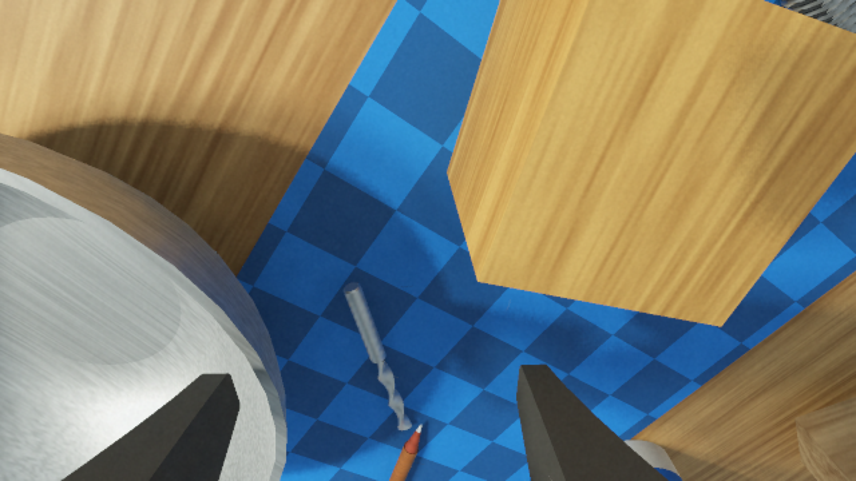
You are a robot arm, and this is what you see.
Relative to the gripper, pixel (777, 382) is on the right.
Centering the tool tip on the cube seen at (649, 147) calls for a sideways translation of 5.3 centimeters to the right.
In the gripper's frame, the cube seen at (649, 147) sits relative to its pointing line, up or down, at 5.9 centimeters up.
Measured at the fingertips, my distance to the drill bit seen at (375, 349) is 6.9 centimeters.
